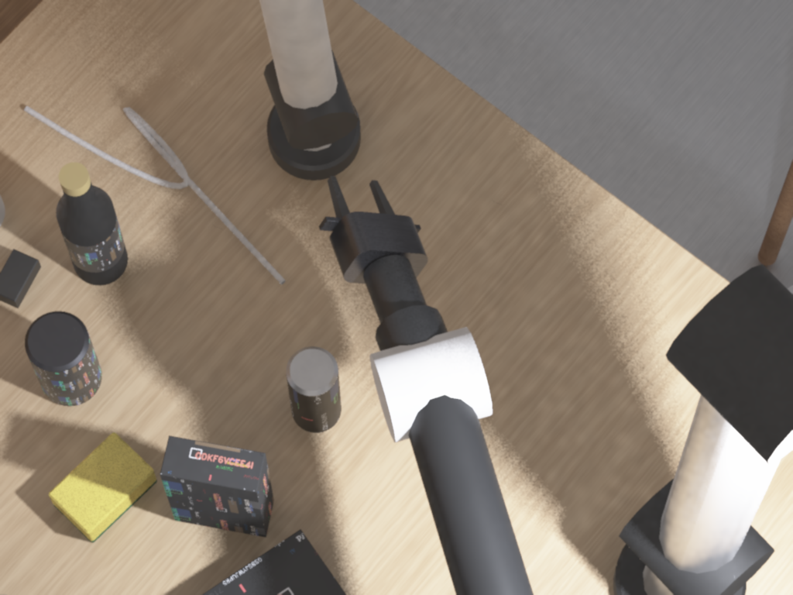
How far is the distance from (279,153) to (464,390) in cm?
49.4

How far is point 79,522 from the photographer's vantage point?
253.8cm

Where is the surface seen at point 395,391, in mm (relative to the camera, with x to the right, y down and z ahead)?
(-1, 87, 2295)

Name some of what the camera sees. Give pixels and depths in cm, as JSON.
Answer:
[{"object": "bottle", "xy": [90, 228], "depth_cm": 253.2}]

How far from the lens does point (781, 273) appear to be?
3.63m

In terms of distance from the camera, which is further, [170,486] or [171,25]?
[171,25]

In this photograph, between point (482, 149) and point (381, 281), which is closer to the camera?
point (381, 281)

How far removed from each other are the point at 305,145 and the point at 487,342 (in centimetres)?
28.7

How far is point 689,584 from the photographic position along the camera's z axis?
7.688 feet

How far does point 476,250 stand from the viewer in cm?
268.4

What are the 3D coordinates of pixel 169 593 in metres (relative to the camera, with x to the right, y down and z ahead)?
(-0.235, 0.306, 2.553)

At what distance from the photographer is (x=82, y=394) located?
2597 mm

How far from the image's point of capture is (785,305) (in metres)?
1.83

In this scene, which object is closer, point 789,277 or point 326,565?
point 326,565

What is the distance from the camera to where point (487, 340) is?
2.65 meters

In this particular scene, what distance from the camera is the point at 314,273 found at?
8.779 ft

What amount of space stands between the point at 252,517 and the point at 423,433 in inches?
11.45

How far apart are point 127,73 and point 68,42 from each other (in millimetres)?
78
